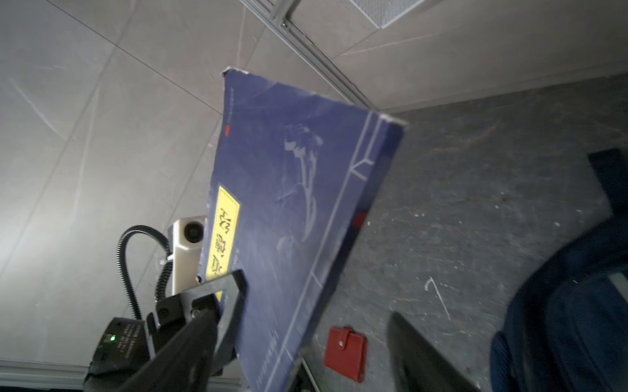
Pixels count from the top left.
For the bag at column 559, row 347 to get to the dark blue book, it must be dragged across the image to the left.
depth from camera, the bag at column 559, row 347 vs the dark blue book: farther
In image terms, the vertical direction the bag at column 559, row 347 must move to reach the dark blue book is up.
